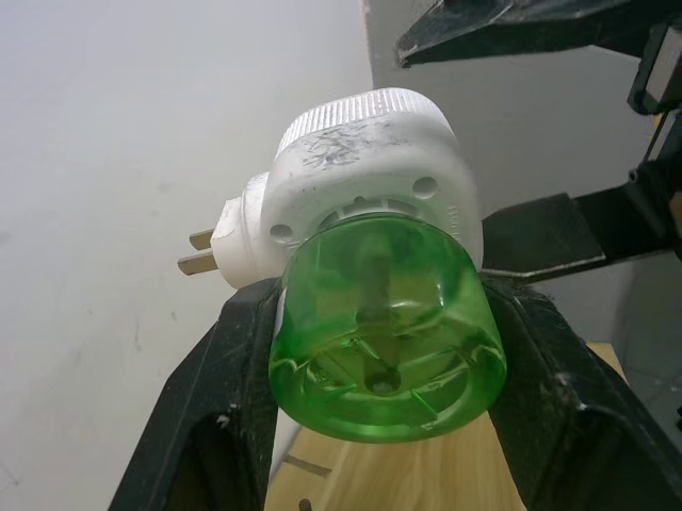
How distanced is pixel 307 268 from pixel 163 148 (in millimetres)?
207

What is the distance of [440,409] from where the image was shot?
0.075 meters

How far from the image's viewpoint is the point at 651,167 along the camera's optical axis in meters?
0.122

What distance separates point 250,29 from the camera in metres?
0.342

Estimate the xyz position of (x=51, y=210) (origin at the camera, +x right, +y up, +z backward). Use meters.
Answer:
(-0.130, 0.021, -0.186)

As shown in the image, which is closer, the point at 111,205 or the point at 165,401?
the point at 165,401

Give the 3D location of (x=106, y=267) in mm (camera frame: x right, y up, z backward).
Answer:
(-119, -6, -210)

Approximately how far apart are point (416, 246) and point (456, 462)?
322mm

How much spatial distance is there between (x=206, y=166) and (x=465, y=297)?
0.250 m

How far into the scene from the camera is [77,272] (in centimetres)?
19.6

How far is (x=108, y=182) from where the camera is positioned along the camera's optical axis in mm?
213

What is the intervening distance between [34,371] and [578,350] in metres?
0.204

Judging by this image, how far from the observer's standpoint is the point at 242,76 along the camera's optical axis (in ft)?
1.080

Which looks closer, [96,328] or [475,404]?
[475,404]

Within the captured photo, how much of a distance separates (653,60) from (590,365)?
0.093m

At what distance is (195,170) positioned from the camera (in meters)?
0.274

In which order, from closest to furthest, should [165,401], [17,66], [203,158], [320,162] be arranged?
[165,401] → [320,162] → [17,66] → [203,158]

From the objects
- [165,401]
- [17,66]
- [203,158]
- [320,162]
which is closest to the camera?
[165,401]

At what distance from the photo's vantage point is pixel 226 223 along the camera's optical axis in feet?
0.342

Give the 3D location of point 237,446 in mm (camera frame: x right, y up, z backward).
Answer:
(-15, -27, -60)

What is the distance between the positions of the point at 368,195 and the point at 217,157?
23.5cm

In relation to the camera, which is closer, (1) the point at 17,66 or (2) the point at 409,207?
(2) the point at 409,207

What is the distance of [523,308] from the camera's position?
0.237 ft
